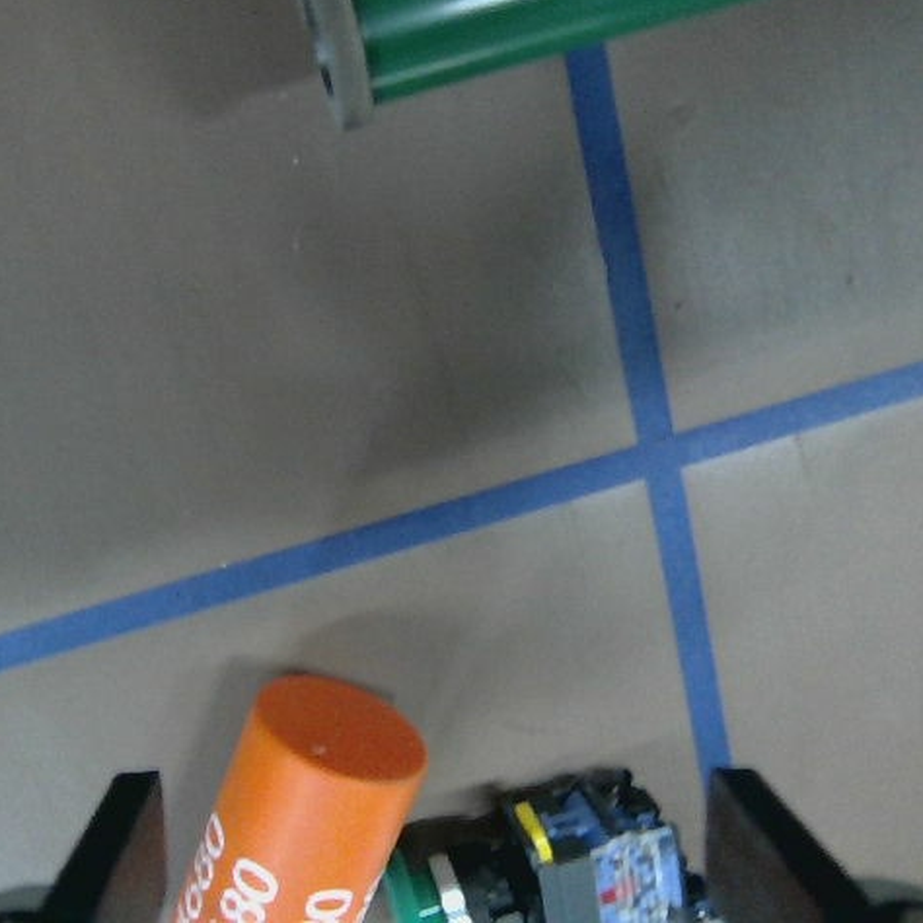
Does the orange cylinder at pixel (330,766) appear on the left or right relative to the tool tip? Left.
How much approach distance remains between the fingertips and the orange cylinder at pixel (330,766)? 0.04 metres.
